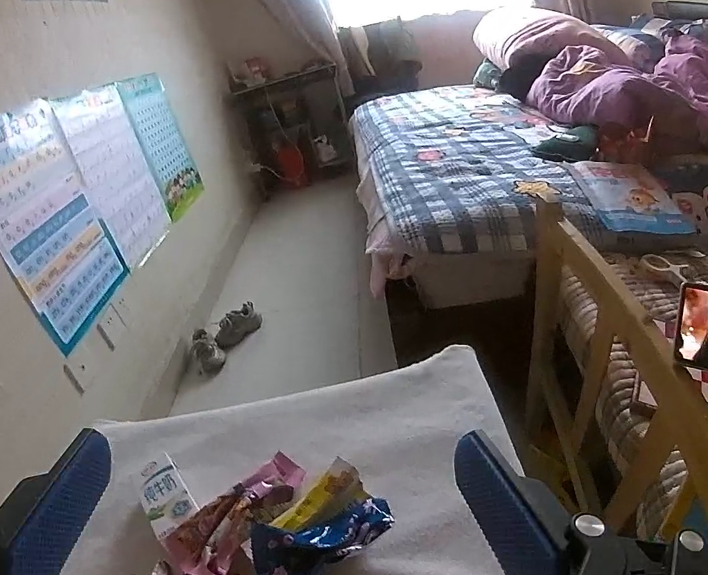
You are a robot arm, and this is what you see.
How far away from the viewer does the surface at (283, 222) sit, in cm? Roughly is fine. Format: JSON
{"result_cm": 228}
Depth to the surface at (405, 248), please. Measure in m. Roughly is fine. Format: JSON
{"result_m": 0.69}
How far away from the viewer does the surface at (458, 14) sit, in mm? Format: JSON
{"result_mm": 2435}
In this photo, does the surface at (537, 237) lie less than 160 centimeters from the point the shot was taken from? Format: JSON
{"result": true}
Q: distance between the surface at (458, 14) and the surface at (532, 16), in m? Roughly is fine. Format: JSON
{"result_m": 1.05}
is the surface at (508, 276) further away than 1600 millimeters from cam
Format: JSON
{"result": false}
